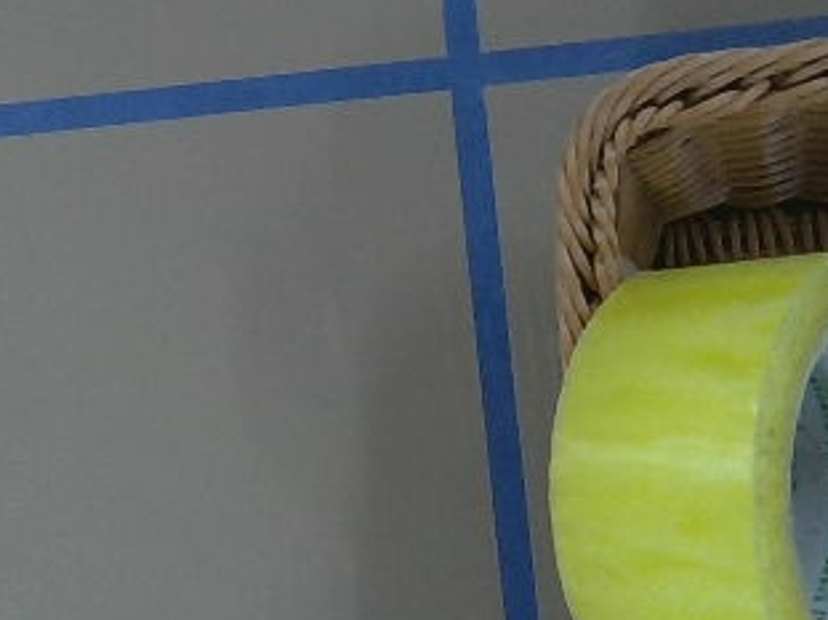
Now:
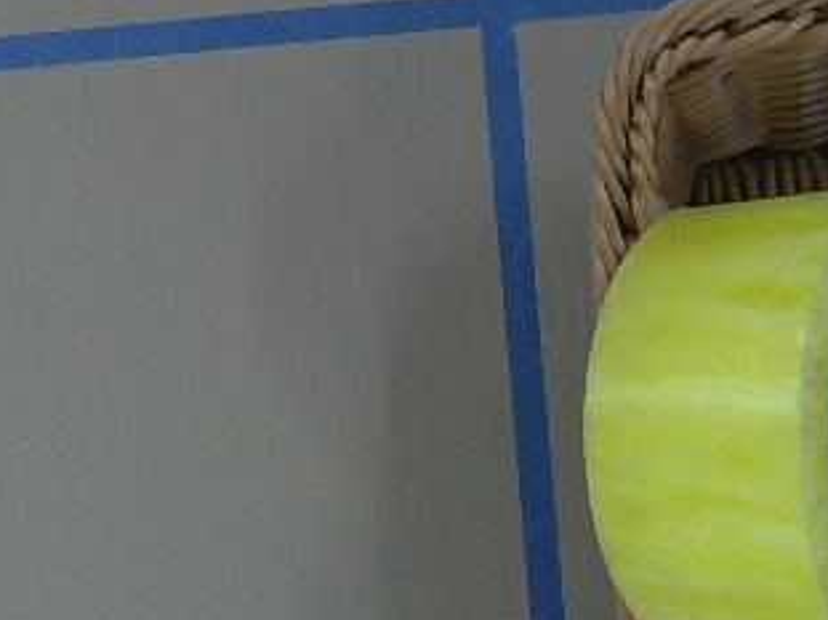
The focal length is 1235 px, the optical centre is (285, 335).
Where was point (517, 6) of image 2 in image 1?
[486, 70]
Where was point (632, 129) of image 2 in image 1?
[593, 196]
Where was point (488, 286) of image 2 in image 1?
[463, 342]
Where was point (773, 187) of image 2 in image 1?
[738, 244]
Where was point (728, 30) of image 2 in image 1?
[685, 100]
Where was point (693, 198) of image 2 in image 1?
[659, 256]
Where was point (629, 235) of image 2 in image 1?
[592, 299]
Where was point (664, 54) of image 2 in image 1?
[623, 124]
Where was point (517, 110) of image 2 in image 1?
[488, 170]
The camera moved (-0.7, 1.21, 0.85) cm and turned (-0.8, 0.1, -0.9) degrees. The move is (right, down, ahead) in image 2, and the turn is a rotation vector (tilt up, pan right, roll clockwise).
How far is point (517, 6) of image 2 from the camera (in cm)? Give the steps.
In image 1: (486, 70)
Lens distortion: small
Without the rotation = (486, 70) rotated by (0.8, -0.1, 0.9) degrees = (489, 55)
Parallax in y = 55 - 6 = 49 px
Pixels from centre = 55 - 335 = -280 px
Depth = (focal length * move down - pixels from centre * move ahead) / parallax = (1235 * 1.21 - (-280) * 0.85) / 49 = (1494.35 - (-238)) / 49 = 1732.35 / 49 = 35.4 cm
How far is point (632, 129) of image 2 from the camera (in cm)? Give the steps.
In image 1: (593, 196)
Lens distortion: small
Without the rotation = (593, 196) rotated by (0.8, -0.1, 0.9) degrees = (593, 183)
Parallax in y = 183 - 129 = 54 px
Pixels from centre = 183 - 335 = -152 px
Depth = (focal length * move down - pixels from centre * move ahead) / parallax = (1235 * 1.21 - (-152) * 0.85) / 54 = (1494.35 - (-129.2)) / 54 = 1623.55 / 54 = 30.1 cm
